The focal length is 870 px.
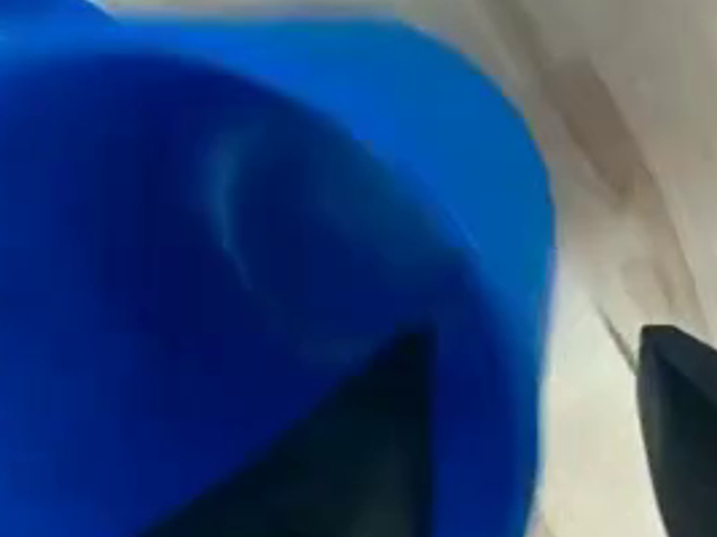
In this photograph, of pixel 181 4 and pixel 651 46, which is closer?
pixel 651 46

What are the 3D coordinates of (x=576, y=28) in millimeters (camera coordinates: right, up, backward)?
(41, 45, -158)

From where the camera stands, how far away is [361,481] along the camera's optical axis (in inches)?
2.68

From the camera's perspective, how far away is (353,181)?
16.9 cm

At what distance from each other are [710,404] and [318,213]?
0.10 metres

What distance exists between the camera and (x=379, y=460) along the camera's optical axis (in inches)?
2.82

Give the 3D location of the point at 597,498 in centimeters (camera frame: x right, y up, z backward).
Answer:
(5.1, -4.9, -18.6)

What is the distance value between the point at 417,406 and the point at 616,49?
10.0cm

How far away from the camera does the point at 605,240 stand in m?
0.17

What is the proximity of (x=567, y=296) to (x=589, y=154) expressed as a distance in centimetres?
2.9

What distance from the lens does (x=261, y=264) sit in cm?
17.8

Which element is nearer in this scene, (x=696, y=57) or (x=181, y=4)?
(x=696, y=57)

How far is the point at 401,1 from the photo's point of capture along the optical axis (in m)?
0.17

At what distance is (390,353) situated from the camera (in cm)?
9.5

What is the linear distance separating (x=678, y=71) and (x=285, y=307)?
0.09 metres

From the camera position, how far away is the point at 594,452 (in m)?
0.18

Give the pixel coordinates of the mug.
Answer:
[132,323]
